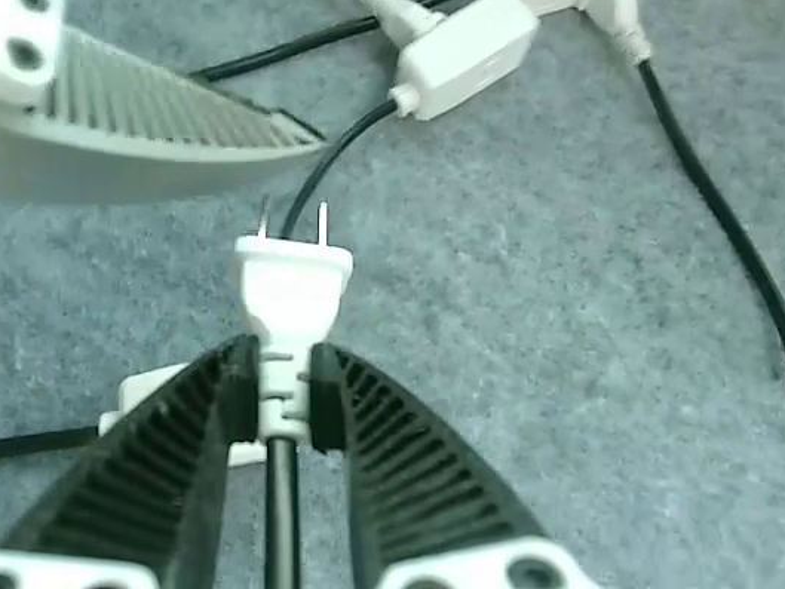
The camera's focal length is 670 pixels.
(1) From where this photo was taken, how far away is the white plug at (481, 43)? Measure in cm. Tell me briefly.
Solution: Estimated at 22.7 cm.
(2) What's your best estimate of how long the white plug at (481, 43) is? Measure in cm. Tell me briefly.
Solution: Probably 5.6 cm.
